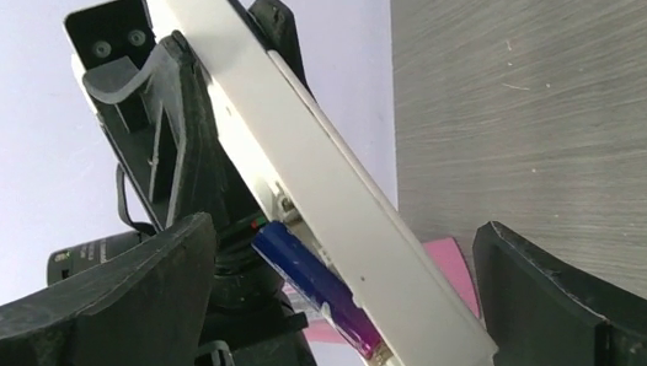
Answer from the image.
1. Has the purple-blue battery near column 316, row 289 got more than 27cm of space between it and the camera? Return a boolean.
False
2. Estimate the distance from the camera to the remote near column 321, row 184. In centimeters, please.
13.2cm
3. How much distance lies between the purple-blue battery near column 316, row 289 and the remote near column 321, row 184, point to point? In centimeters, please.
2.7cm
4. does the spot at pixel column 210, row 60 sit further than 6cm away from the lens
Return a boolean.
True
